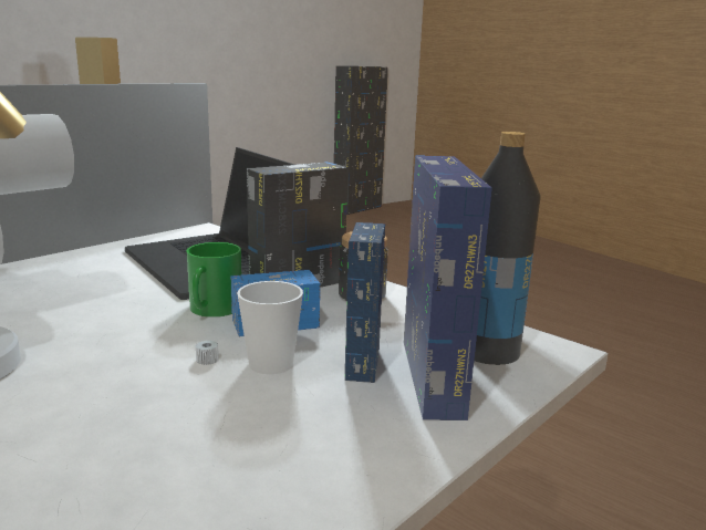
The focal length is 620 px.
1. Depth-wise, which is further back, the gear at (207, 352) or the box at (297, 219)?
The box.
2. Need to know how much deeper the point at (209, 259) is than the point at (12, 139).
5.9 inches.
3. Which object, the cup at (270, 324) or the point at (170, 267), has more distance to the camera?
The point at (170, 267).
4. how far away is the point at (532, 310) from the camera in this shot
104.9 inches.
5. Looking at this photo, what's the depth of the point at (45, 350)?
34.0 inches.
